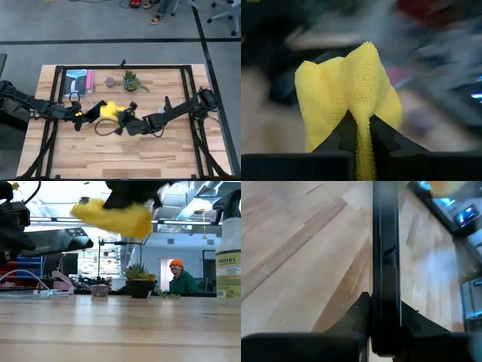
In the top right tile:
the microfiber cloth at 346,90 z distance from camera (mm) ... 101
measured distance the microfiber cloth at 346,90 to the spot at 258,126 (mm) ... 294
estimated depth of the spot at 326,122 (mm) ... 99
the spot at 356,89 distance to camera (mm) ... 95
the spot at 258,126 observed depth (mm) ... 308
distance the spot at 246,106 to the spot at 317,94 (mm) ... 328
